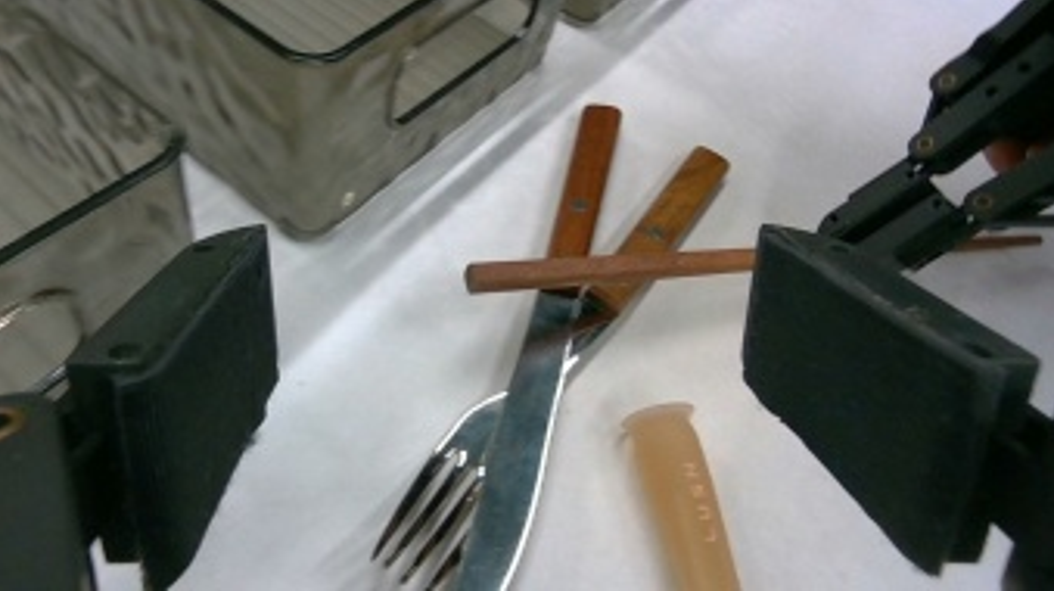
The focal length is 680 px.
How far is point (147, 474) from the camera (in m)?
0.065
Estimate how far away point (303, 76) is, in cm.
16.4
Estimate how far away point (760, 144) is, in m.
0.296
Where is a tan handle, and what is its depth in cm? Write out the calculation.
Pixel: (682, 499)
Endpoints: (648, 511), (717, 491)
Size in the image = sqrt((717 - 648)^2 + (511 - 491)^2) = 72 px
Physical size ≈ 1.9 cm
Depth = focal length * physical size / size in the image = 680 * 1.9 / 72 = 17.9 cm
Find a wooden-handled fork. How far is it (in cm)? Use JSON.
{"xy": [433, 511], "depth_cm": 17.5}
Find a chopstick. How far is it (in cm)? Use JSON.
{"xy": [623, 269], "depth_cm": 20.8}
